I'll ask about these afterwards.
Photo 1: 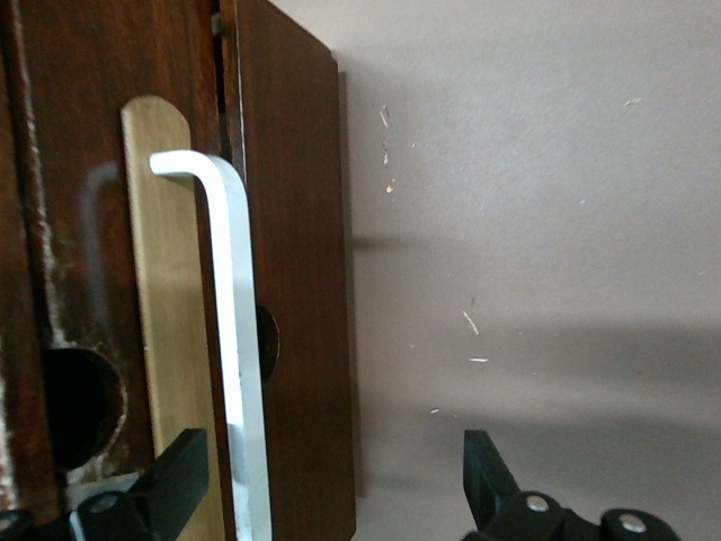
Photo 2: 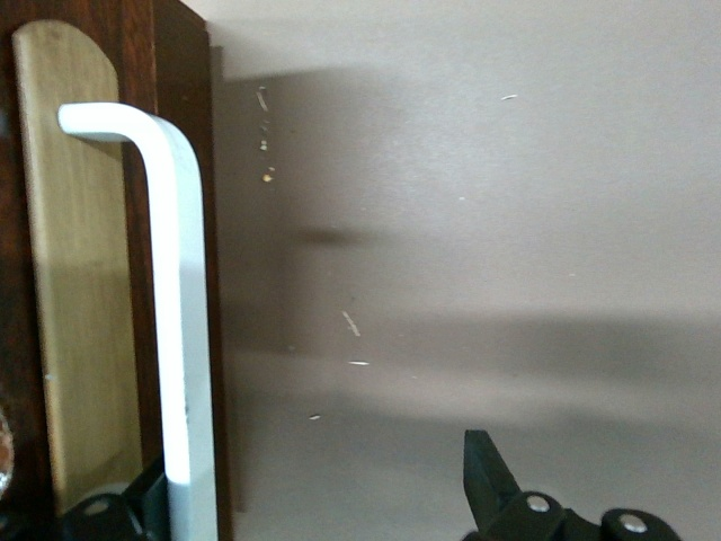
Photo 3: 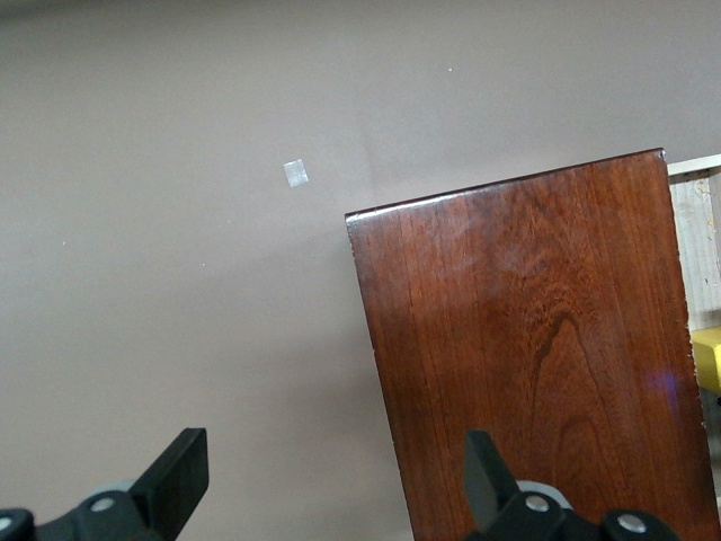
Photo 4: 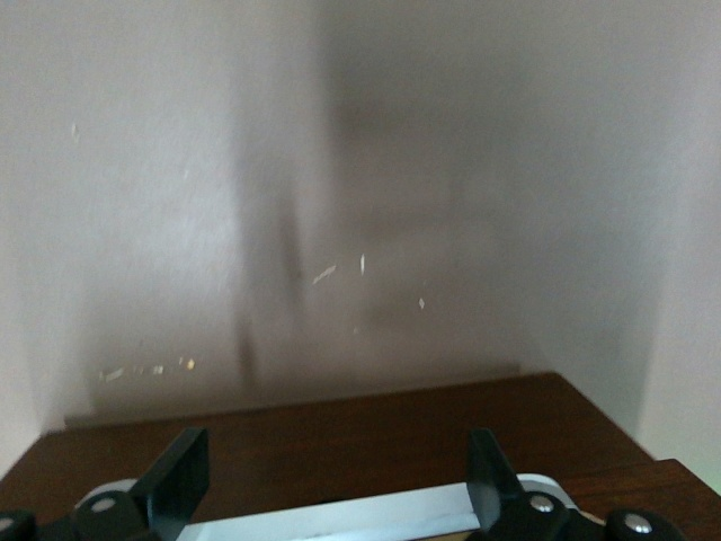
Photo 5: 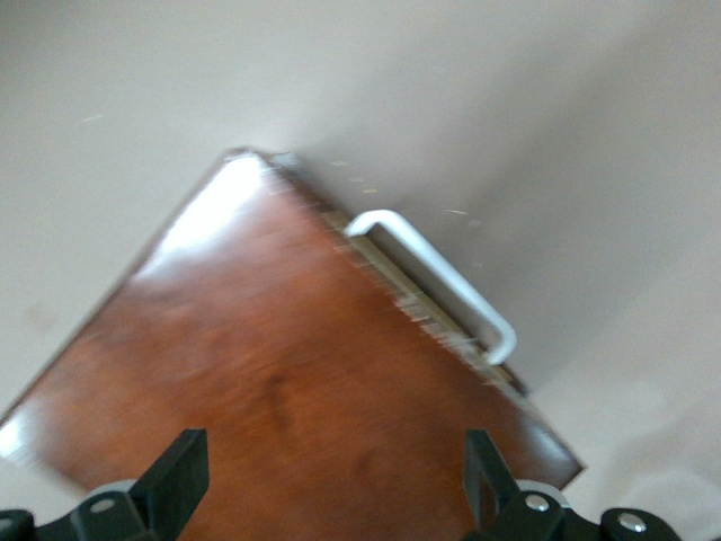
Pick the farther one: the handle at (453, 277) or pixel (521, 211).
Pixel (521, 211)
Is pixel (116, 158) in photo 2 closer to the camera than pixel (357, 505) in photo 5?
Yes
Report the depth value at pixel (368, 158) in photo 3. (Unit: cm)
54.6 cm
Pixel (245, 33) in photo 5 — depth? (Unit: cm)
43.1 cm
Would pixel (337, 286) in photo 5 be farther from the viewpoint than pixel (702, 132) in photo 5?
No
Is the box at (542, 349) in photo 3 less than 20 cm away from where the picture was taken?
No
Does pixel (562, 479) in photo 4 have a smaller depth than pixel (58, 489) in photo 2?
No
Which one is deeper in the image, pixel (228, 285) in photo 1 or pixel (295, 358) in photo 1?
Pixel (295, 358) in photo 1
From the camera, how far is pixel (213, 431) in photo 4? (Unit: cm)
25.4 cm
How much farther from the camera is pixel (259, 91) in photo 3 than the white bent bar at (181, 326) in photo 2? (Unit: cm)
42.6 cm
